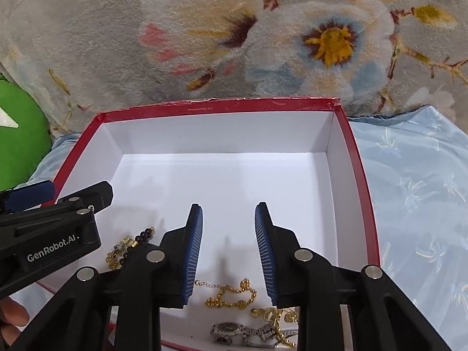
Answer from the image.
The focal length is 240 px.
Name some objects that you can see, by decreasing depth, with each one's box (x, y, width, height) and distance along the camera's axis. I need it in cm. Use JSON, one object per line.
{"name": "gold jewelry", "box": [106, 227, 49, 44], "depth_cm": 24.4}
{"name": "gold jewelry", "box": [194, 279, 63, 31], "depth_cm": 20.1}
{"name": "gold jewelry", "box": [250, 307, 49, 41], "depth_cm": 18.3}
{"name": "silver wristwatch", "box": [210, 322, 46, 23], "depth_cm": 16.5}

